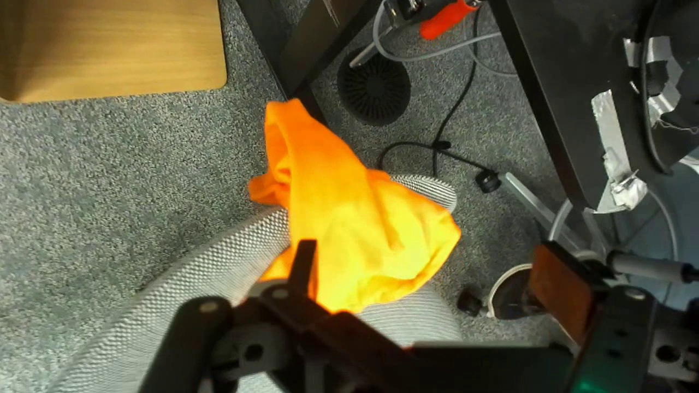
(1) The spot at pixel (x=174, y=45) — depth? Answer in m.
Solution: 1.053 meters
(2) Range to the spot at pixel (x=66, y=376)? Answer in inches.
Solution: 7.6 inches
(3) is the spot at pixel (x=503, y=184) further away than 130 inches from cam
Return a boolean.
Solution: false
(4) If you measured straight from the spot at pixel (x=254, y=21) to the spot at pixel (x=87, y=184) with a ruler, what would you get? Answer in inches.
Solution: 21.3 inches
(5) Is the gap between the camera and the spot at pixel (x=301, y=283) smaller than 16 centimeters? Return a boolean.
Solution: true
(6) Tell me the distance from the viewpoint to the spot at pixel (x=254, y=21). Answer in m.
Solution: 0.985 meters
